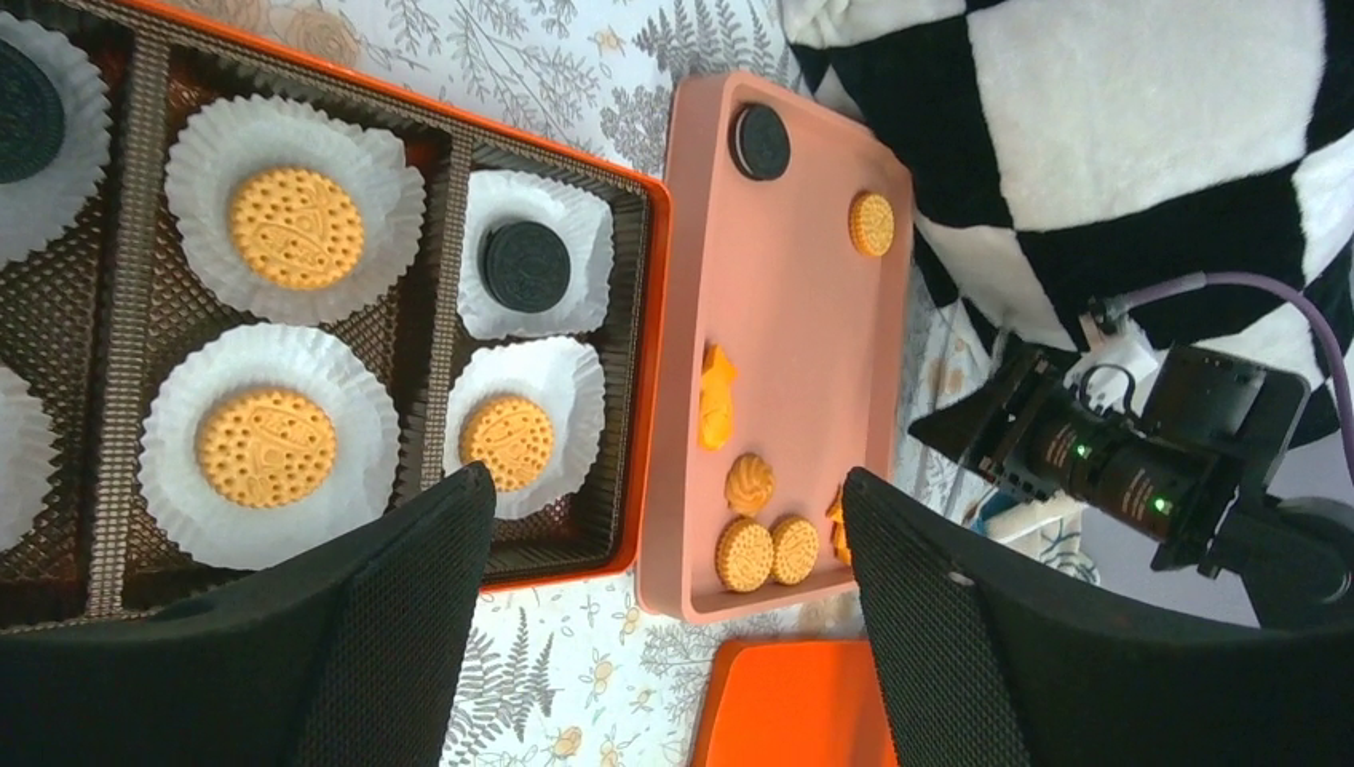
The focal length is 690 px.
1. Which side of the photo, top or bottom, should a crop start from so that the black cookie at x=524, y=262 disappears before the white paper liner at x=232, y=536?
top
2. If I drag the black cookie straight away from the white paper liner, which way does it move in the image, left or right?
right
